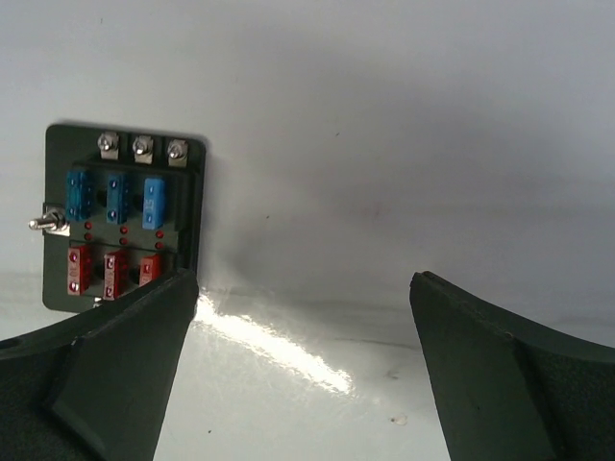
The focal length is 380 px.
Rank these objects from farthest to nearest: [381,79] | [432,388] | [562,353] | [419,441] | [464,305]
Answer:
[419,441], [381,79], [432,388], [464,305], [562,353]

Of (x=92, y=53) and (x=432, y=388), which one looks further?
(x=92, y=53)

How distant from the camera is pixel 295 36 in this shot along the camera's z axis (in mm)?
157

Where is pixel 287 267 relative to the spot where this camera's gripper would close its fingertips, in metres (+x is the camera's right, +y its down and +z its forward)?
(-0.005, -0.002, 0.022)

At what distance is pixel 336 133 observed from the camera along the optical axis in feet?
0.53

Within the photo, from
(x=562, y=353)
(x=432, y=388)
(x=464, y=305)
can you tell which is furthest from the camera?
(x=432, y=388)

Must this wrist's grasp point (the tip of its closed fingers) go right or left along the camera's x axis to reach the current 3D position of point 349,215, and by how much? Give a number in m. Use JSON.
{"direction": "right", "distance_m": 0.023}

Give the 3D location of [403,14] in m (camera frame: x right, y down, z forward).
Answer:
(0.038, -0.090, 0.154)

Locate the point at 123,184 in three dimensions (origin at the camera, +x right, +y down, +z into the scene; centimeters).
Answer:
(-7.6, -2.0, 15.2)

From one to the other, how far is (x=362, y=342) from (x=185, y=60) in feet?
0.48

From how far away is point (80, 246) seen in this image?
16.0 cm

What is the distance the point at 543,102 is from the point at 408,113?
5.6cm

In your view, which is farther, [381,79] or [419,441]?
[419,441]

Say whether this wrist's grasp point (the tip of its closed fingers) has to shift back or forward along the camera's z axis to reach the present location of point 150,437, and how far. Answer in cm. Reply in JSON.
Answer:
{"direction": "back", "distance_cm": 4.1}

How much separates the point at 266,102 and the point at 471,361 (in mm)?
126

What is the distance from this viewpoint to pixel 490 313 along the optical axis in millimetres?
97

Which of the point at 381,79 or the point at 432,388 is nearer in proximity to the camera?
the point at 432,388

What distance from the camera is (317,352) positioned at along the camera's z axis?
176 mm

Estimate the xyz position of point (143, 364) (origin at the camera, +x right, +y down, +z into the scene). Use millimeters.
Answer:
(-46, 36, 103)

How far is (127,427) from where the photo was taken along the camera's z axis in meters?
0.09

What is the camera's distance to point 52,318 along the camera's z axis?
18.2 cm

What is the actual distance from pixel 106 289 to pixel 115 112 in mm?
78

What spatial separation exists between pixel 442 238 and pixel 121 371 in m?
0.13

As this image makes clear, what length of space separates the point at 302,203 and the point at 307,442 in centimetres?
11.7

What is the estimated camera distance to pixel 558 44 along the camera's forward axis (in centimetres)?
15.2

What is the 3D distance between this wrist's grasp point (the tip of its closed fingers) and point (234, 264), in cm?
3.7

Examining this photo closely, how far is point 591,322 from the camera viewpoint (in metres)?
0.17
